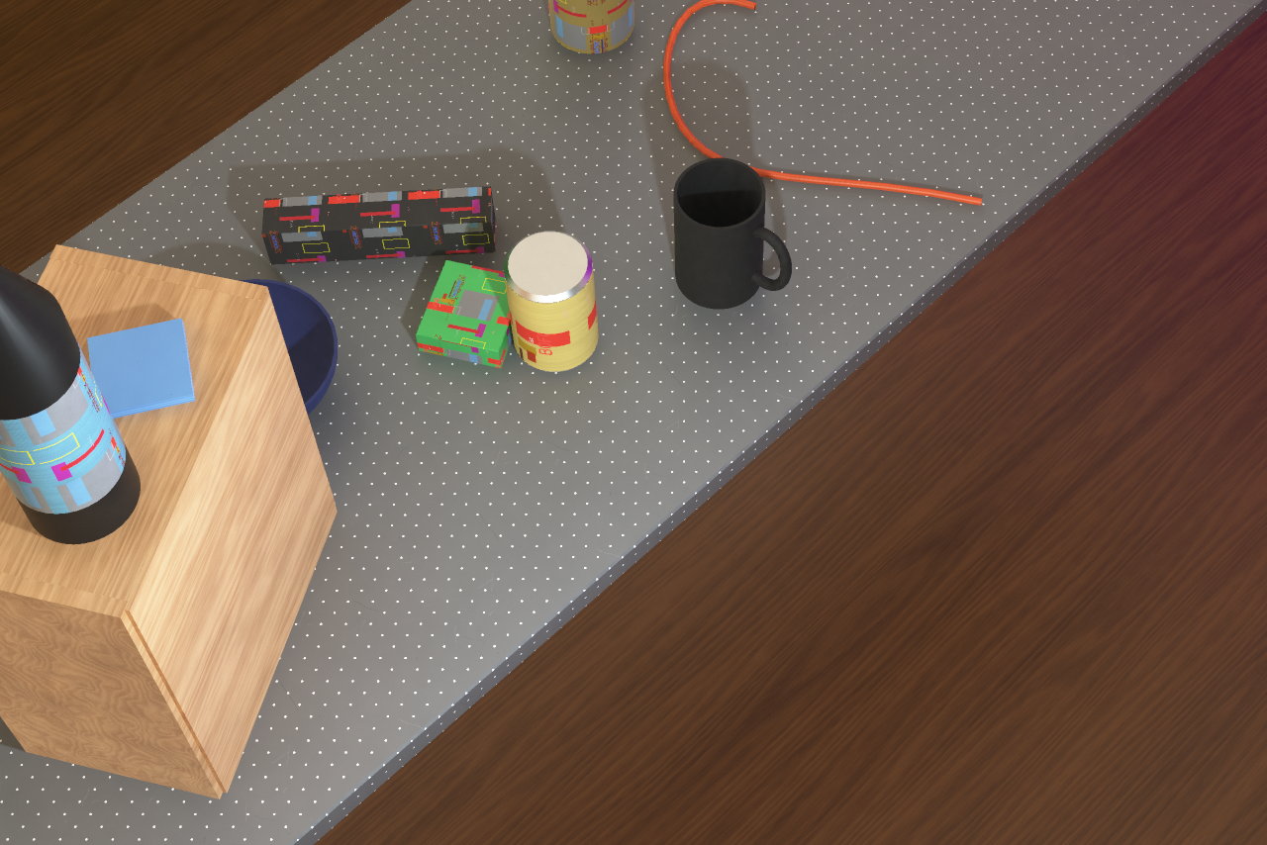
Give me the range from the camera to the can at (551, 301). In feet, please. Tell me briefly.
Looks like 5.3ft.
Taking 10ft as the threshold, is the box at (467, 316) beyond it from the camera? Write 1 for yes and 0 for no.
0
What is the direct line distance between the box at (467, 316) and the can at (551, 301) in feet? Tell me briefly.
I'd say 0.4ft.
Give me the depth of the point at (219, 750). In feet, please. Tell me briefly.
4.9ft or so.
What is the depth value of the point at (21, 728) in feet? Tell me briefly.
Looks like 4.9ft.
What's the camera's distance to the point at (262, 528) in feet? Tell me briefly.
Looks like 4.9ft.
